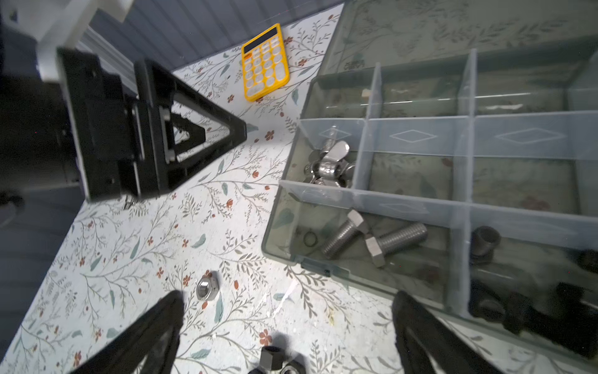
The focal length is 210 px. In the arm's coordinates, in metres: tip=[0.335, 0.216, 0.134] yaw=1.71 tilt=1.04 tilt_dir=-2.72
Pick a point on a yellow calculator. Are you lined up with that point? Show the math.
Yellow calculator: pixel (266, 75)
Going straight down, the gripper lands at: (344, 303)
Gap right in the image: about -0.082 m
Gap up in the image: about 0.318 m
Image right, in the arm's axes = (cos(yaw), sin(yaw)) = (cos(1.71), sin(1.71)) = (-0.139, 0.990)
Image up, in the arm's axes = (-sin(yaw), cos(yaw)) = (-0.990, -0.139)
Move = gap right * image right + gap up * image up = -0.082 * (-0.139, 0.990) + 0.318 * (-0.990, -0.139) = (-0.303, -0.125) m
New position = tip + move = (0.335, 0.216) + (-0.303, -0.125) = (0.032, 0.091) m
Distance to move = sqrt((-0.303)^2 + (-0.125)^2) = 0.328 m
Lined up (within 0.02 m)? 0.328 >= 0.02, so no
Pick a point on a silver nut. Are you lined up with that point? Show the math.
Silver nut: pixel (206, 290)
Going straight down, the gripper lands at: (344, 303)
Gap right in the image: about -0.165 m
Gap up in the image: about 0.016 m
Image right, in the arm's axes = (cos(yaw), sin(yaw)) = (cos(1.71), sin(1.71)) = (-0.139, 0.990)
Image up, in the arm's axes = (-sin(yaw), cos(yaw)) = (-0.990, -0.139)
Move = gap right * image right + gap up * image up = -0.165 * (-0.139, 0.990) + 0.016 * (-0.990, -0.139) = (0.007, -0.166) m
New position = tip + move = (0.335, 0.216) + (0.007, -0.166) = (0.342, 0.050) m
Distance to move = sqrt(0.007^2 + (-0.166)^2) = 0.166 m
Lined up (within 0.02 m)? 0.166 >= 0.02, so no
